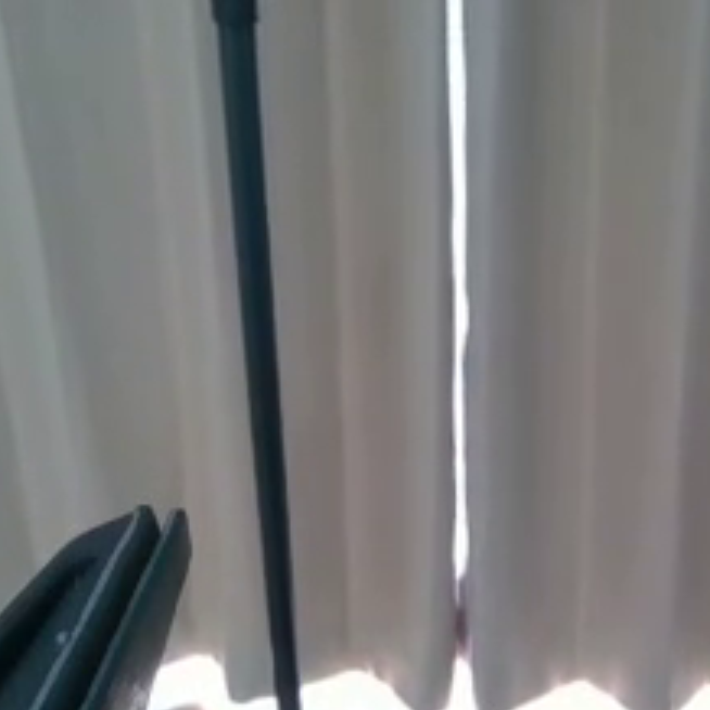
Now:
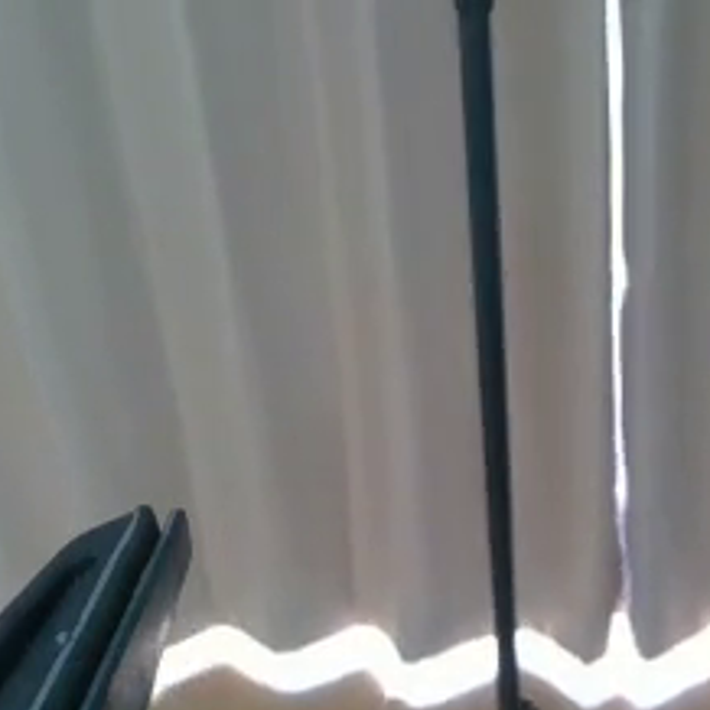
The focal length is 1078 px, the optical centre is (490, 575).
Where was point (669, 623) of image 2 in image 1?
[513, 682]
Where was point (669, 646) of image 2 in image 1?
[512, 706]
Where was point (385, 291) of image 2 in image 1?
[213, 311]
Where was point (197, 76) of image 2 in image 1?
[10, 65]
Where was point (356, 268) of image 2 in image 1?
[183, 284]
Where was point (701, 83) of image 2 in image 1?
[551, 115]
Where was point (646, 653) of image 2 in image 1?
out of view
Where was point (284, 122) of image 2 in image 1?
[109, 121]
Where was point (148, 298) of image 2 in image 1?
out of view
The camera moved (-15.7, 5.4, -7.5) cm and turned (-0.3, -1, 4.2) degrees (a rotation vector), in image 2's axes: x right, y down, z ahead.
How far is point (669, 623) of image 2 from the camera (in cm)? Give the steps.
Same point in image 1: (513, 682)
Lens distortion: small
With the camera's turn undone = (513, 682) rotated by (0.3, 1, -4.2) degrees = (539, 674)
Parallax in x = 539 - 669 = -130 px
Pixels from centre = 539 - 490 = 49 px
Depth = (focal length * move right - pixels from centre * move ahead) / parallax = (1078 * (-15.7) - 49 * (-7.5)) / (-130) = (-16924.6 - (-367.5)) / (-130) = -16557.1 / (-130) = 127.4 cm
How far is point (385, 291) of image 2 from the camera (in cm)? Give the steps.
Same point in image 1: (213, 311)
Lens distortion: small
With the camera's turn undone = (213, 311) rotated by (0.3, 1, -4.2) degrees = (214, 326)
Parallax in x = 214 - 385 = -171 px
Pixels from centre = 214 - 490 = -276 px
Depth = (focal length * move right - pixels from centre * move ahead) / parallax = (1078 * (-15.7) - (-276) * (-7.5)) / (-171) = (-16924.6 - 2070) / (-171) = -18994.6 / (-171) = 111.1 cm
